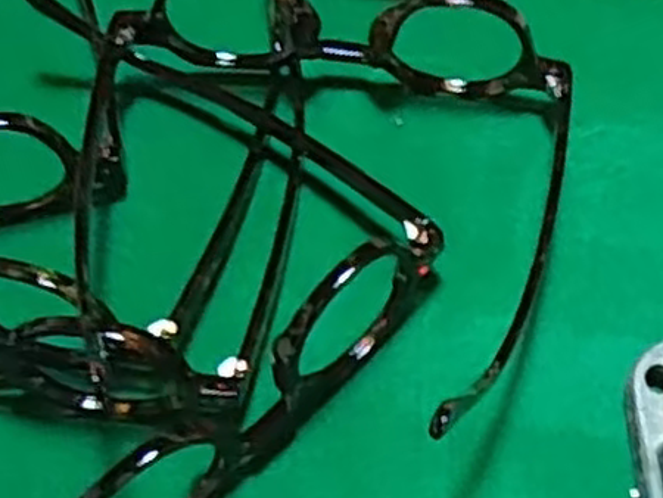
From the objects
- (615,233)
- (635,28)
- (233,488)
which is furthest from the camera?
(635,28)

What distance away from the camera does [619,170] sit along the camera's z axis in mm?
303

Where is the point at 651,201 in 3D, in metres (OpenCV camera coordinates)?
(0.096, -0.014, 0.298)

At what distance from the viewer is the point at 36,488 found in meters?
0.269

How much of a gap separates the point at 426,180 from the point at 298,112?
0.151 ft

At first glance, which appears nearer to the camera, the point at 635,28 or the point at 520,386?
the point at 520,386

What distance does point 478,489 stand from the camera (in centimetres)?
26.1

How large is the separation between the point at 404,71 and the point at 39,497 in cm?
16.1

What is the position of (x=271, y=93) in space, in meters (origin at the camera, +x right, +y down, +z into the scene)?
(-0.019, -0.049, 0.321)

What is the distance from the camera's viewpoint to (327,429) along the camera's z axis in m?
0.272

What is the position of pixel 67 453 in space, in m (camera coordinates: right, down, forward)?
(-0.070, 0.054, 0.277)

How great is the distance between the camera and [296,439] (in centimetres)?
27.1

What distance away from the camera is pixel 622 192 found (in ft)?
0.985

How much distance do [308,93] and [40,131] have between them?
0.270ft

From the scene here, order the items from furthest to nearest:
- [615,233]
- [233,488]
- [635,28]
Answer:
[635,28], [615,233], [233,488]

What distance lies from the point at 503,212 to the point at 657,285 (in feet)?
0.161

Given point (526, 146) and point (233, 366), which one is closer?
point (233, 366)

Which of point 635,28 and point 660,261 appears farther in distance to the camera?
point 635,28

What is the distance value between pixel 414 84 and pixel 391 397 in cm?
10.1

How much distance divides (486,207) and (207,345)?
0.297 feet

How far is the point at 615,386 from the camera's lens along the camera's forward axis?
27.1cm

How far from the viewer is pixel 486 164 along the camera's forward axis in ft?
1.004

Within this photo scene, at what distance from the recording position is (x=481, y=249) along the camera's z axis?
0.293 metres
